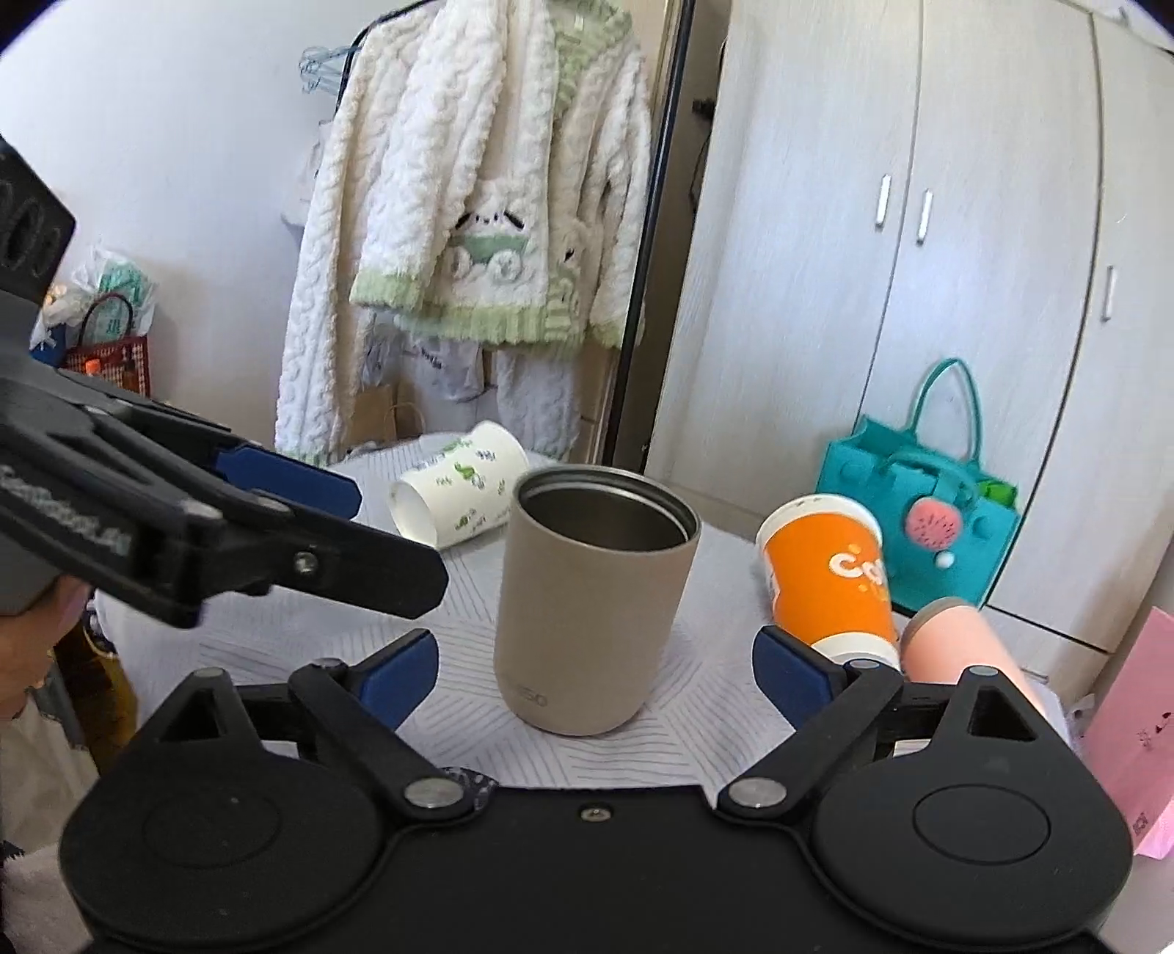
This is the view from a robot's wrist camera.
Suppose a lens blur is added that grows stronger with distance from the camera. Which of the tan cup located at (580, 634) or the teal handbag located at (947, 518) would be more blurred?
=> The teal handbag
If the wrist camera rolled 180 degrees about its lens axis, on which side of the tan cup located at (580, 634) would the teal handbag located at (947, 518) appear, right or left?
=> Left
Looking from the bottom of the picture upward, is the tan cup located at (580, 634) seen later than the pale grey wardrobe located at (910, 197)?
=> No
Would turning the camera right swing it away from or toward the teal handbag located at (947, 518)?
=> Toward
If fog creeps into the image from the top edge, which of the tan cup located at (580, 634) or the pale grey wardrobe located at (910, 197) is swallowed first?
=> The pale grey wardrobe
To keep the pale grey wardrobe located at (910, 197) from colliding with the tan cup located at (580, 634), which sideways direction in the image should it not be moved, left or right?
=> Left
